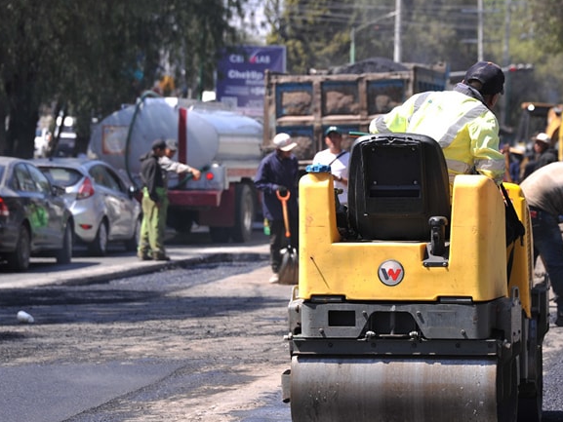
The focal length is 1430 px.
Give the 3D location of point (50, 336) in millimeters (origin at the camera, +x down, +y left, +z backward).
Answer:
(1053, 1934, -12080)

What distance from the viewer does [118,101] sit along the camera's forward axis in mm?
35196

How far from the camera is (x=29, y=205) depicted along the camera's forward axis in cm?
2007

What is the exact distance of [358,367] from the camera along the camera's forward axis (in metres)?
6.65

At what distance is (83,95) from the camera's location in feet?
107

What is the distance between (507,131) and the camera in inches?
1529

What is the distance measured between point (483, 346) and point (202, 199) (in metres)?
20.7

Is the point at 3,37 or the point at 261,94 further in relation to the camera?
the point at 261,94

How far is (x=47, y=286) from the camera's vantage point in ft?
56.8

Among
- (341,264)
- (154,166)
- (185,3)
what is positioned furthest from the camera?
(185,3)

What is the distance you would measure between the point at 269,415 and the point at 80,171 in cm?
1598

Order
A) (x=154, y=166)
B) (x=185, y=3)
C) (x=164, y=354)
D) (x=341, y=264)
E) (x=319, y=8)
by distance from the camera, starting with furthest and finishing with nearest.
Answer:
(x=319, y=8) → (x=185, y=3) → (x=154, y=166) → (x=164, y=354) → (x=341, y=264)

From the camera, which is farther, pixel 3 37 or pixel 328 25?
pixel 328 25

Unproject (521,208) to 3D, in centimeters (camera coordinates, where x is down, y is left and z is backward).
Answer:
(-1, -122, -722)

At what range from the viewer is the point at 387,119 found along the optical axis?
7098mm

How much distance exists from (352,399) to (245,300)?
30.5ft

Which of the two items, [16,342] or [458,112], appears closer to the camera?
[458,112]

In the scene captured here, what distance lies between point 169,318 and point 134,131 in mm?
14599

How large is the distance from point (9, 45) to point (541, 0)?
1781cm

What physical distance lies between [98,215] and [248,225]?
226 inches

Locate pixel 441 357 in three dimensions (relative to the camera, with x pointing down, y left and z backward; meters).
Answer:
(0.68, -0.74, -6.62)

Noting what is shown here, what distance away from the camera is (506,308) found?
6.70 metres

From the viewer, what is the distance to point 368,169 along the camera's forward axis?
262 inches
